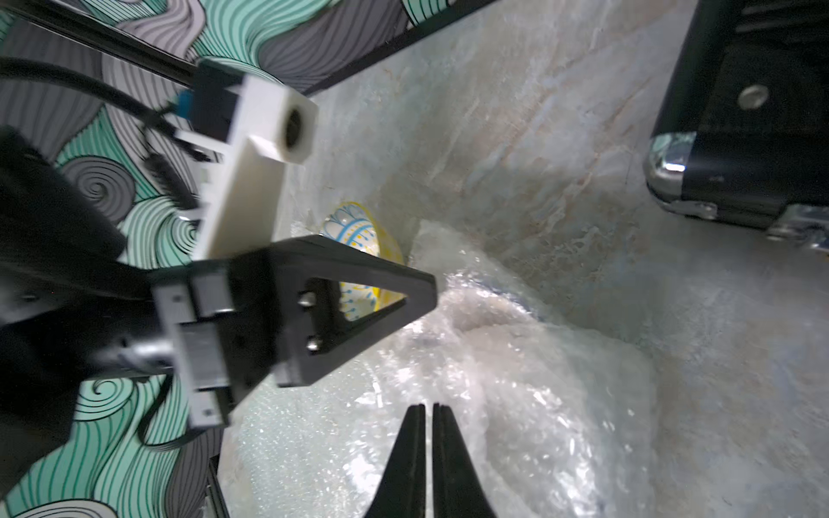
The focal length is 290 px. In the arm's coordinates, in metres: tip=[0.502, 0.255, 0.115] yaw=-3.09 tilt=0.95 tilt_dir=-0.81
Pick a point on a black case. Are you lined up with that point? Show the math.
Black case: pixel (740, 112)
Where the gripper would land, going straight down: (545, 376)
Error right in the picture ~ 0.088 m
Error up in the picture ~ 0.090 m
Picture right, in the arm's axes = (cos(yaw), sin(yaw)) = (cos(-3.09), sin(-3.09)) = (-0.999, -0.052)
Picture up, in the arm's axes = (-sin(yaw), cos(yaw)) = (0.052, -0.999)
Move = error right * picture right + error up * picture up = 0.088 * (-0.999, -0.052) + 0.090 * (0.052, -0.999) = (-0.083, -0.094) m
Goal = tip + move = (0.502, 0.255) + (-0.083, -0.094) = (0.419, 0.161) m
Length of the move = sqrt((-0.083)**2 + (-0.094)**2) = 0.125 m
Lined up (within 0.02 m)? 0.125 >= 0.02, so no
